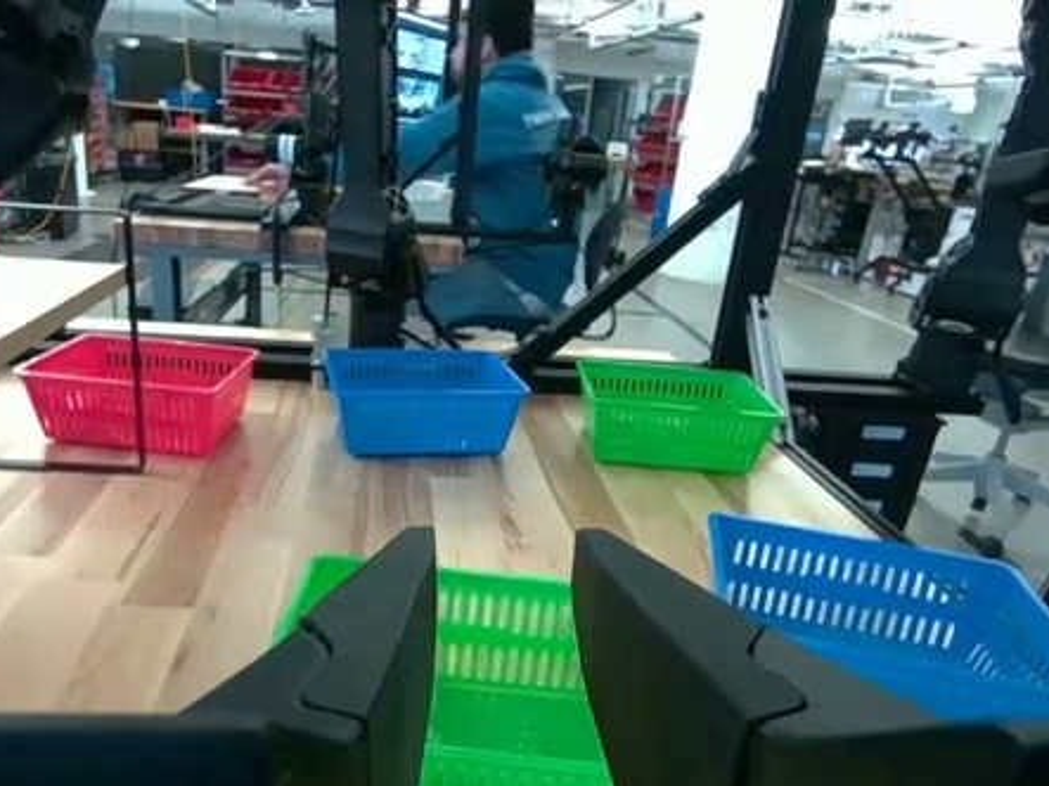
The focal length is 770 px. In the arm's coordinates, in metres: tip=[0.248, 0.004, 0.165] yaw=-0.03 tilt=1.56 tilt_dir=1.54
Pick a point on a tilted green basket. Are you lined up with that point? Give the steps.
Tilted green basket: at (500, 687)
Where the gripper would land if lowered vertically: below the picture
Error right in the picture ≈ 0.027 m
Error up in the picture ≈ 0.204 m
Picture right, in the arm's axes = (cos(yaw), sin(yaw)) = (cos(-0.03), sin(-0.03)) = (1.000, -0.030)
Picture up, in the arm's axes = (-sin(yaw), cos(yaw)) = (0.030, 1.000)
Move = error right × picture right + error up × picture up = 0.027 × (1.000, -0.030) + 0.204 × (0.030, 1.000) = (0.033, 0.203) m
Goal = tip + move = (0.248, 0.004) + (0.033, 0.203) = (0.281, 0.207) m
Length of the move = √(0.033² + 0.203²) = 0.206 m
Lined up (within 0.02 m)? 0.206 ≥ 0.02, so no
